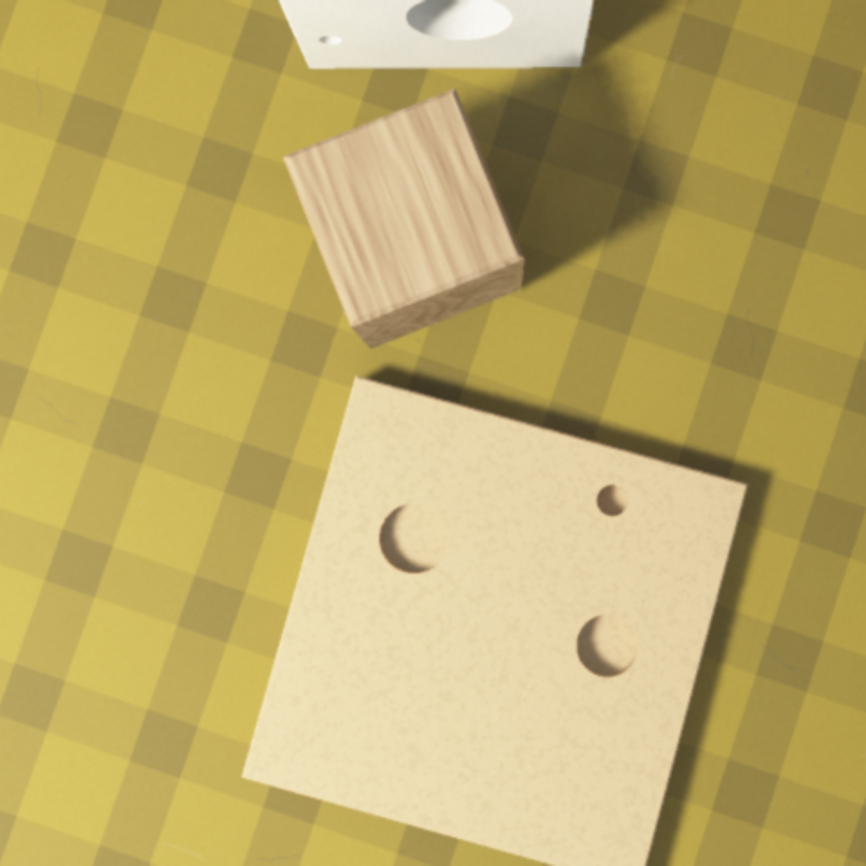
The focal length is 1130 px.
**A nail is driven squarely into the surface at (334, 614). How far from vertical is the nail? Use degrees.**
0°

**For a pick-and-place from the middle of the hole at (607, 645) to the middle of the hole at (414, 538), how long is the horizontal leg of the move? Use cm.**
5 cm

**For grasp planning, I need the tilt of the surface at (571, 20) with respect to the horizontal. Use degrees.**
90°

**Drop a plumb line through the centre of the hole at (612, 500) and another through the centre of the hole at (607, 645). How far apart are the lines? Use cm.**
3 cm

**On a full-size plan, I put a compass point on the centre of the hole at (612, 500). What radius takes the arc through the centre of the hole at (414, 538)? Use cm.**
5 cm

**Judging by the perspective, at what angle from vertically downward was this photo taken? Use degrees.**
4°

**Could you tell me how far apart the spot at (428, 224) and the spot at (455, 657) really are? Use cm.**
10 cm

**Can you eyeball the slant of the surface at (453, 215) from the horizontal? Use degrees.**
0°

